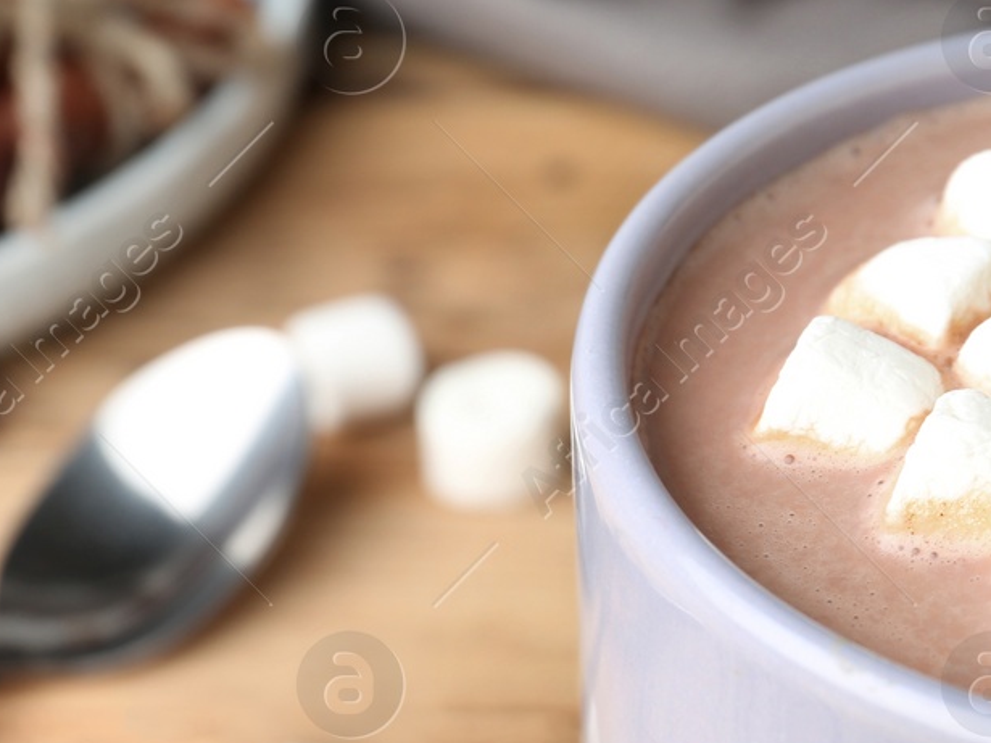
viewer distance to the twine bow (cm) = 34
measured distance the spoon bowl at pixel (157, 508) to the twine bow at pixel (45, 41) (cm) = 5
